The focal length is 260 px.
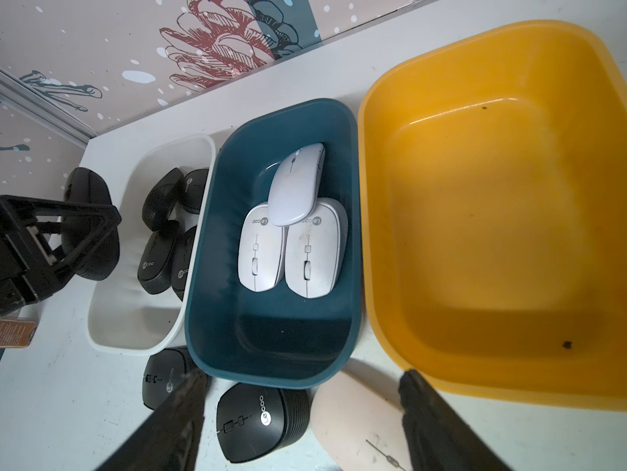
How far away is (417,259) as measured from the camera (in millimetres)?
243

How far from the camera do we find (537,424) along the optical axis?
183mm

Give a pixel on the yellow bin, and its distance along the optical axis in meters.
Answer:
(499, 229), 0.227 meters

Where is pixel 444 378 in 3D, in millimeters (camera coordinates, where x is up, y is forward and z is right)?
(-79, 161, 78)

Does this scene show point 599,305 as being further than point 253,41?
No

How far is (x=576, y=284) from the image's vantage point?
197 mm

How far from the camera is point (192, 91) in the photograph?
532 mm

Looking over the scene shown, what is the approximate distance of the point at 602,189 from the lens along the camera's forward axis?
0.188m

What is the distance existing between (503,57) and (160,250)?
16.26 inches

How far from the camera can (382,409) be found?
0.654 feet

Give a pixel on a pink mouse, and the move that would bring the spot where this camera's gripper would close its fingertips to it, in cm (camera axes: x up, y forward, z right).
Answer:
(360, 423), offset (-8.1, 10.4, 3.8)

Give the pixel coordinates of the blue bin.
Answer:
(271, 359)

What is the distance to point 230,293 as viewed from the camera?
0.939 ft

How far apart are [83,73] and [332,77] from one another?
522 mm

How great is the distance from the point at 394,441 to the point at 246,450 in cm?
12.5

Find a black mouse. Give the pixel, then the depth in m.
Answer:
[254,423], 0.223 m

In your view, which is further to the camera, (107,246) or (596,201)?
(107,246)

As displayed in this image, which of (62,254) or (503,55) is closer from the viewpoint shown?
(62,254)

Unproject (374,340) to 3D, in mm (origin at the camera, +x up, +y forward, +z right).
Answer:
(-86, 237, 53)

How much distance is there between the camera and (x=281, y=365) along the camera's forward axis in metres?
0.230

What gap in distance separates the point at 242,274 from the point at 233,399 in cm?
11.2
